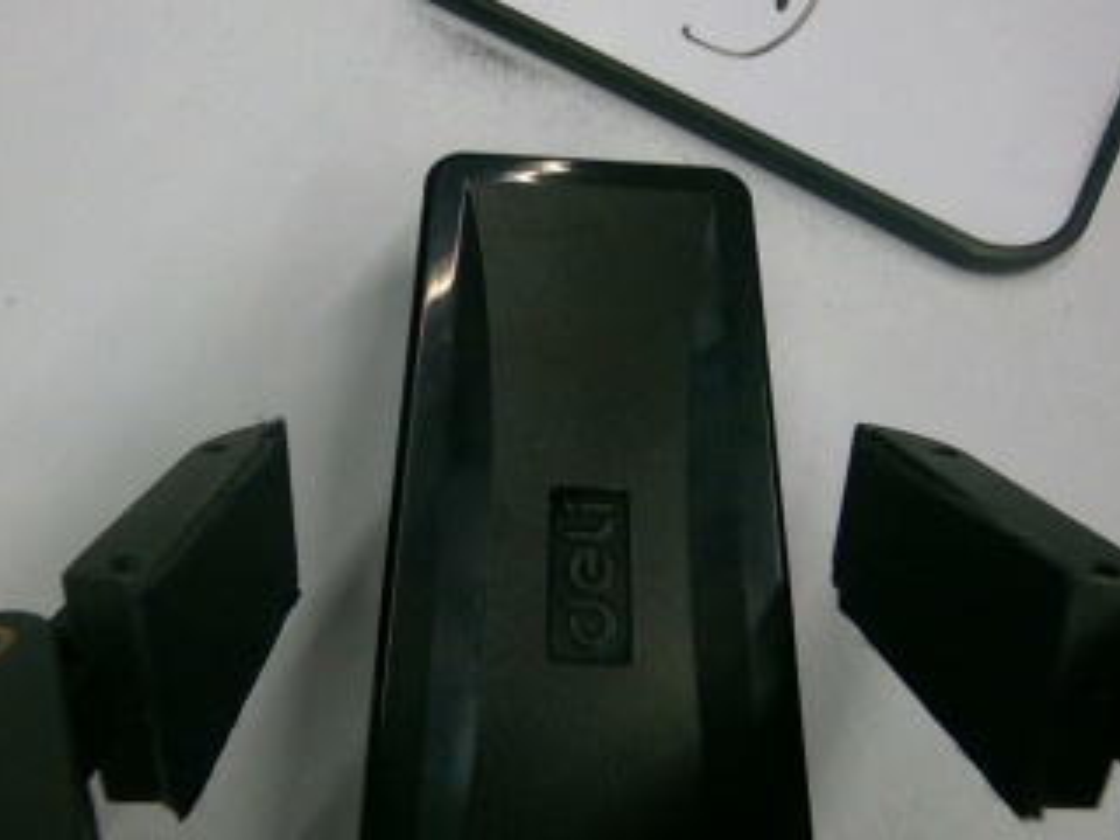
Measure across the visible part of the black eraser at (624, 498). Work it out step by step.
Real span: about 4.8 cm
Endpoints: (396, 494), (774, 502)
Apparent span = sqrt((774 - 396)^2 + (502 - 494)^2) = 378 px
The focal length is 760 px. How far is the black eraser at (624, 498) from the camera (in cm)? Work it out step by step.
Distance = focal length * real span / apparent span = 760 * 4.8 / 378 = 9.7 cm
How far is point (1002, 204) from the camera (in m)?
0.15
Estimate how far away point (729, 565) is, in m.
0.09
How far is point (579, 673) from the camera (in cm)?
8.9
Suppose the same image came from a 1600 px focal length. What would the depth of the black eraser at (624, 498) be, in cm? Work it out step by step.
Distance = focal length * real span / apparent span = 1600 * 4.8 / 378 = 20.3 cm
